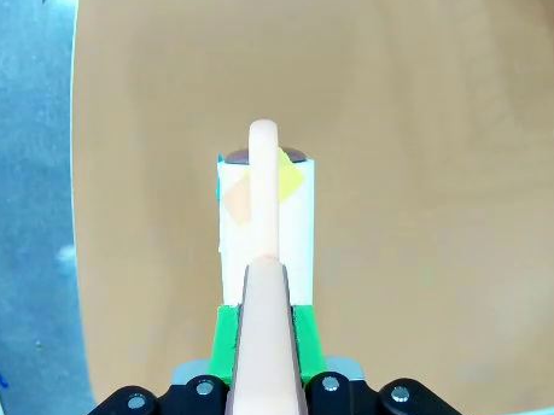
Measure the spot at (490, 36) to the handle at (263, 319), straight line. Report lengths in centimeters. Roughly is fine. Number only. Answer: 45
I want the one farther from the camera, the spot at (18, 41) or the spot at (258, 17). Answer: spot at (18, 41)
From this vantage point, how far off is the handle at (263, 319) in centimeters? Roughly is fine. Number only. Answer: 13
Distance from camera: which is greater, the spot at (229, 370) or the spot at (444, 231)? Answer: spot at (444, 231)
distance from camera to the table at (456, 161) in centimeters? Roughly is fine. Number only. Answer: 45
